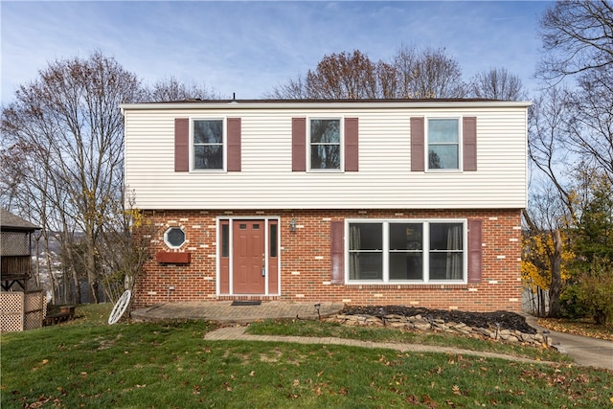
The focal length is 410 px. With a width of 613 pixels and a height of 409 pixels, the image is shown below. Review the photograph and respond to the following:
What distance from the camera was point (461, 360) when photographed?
6.83m

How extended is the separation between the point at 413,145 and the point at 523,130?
114 inches

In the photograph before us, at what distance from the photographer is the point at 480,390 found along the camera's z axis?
5.55 meters

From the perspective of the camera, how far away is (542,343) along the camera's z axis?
8.60 m

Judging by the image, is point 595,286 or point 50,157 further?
point 50,157

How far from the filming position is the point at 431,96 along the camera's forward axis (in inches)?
995

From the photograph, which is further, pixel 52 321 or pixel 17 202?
pixel 17 202

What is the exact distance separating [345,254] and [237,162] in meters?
3.74

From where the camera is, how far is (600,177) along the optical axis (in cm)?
1727

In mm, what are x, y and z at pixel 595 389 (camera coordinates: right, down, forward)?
(4132, 2645, 5859)

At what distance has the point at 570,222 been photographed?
16766 millimetres

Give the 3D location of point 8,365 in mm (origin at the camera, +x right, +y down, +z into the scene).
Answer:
(-4494, 2424, 6168)

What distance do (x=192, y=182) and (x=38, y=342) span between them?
489cm

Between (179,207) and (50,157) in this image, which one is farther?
(50,157)

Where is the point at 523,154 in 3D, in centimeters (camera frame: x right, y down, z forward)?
(567, -130, 1070)

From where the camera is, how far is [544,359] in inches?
299

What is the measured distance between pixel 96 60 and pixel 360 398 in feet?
75.6

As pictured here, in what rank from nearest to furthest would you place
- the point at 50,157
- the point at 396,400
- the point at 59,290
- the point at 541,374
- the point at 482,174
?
the point at 396,400
the point at 541,374
the point at 482,174
the point at 50,157
the point at 59,290

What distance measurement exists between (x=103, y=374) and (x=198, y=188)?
18.7 ft

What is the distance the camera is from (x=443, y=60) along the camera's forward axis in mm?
25391

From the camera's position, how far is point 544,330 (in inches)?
358

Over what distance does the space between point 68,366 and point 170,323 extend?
2930 millimetres

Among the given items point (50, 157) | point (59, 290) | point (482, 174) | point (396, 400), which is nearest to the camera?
point (396, 400)
